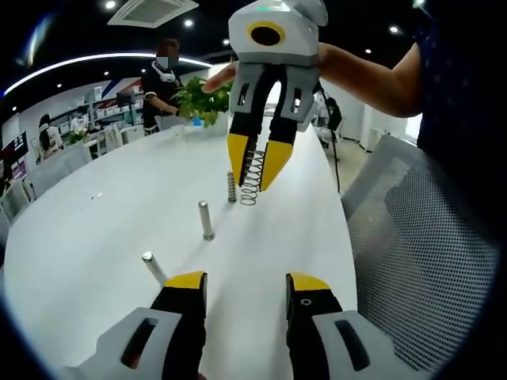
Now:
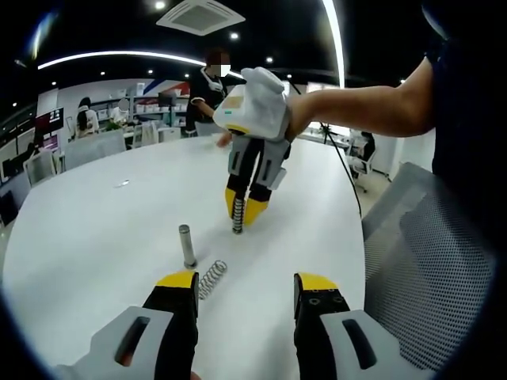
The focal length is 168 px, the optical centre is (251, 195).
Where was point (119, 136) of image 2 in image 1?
[82, 147]
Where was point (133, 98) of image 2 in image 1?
[92, 104]
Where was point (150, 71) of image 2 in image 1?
[106, 73]
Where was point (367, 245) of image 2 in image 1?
[350, 225]
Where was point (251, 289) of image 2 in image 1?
[234, 302]
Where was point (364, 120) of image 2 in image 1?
moved
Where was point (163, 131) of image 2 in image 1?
[126, 131]
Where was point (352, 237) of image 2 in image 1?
[334, 219]
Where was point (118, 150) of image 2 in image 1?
[84, 162]
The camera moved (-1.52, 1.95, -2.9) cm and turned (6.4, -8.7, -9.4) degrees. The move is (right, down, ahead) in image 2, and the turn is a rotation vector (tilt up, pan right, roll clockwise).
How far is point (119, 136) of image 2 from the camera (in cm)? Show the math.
Match in image 1: (82, 147)
Lens distortion: too large to triangulate
Estimated depth ≈ 83.3 cm
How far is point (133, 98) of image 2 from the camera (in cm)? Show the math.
Match in image 1: (92, 104)
Lens distortion: too large to triangulate
Estimated depth ≈ 310.5 cm
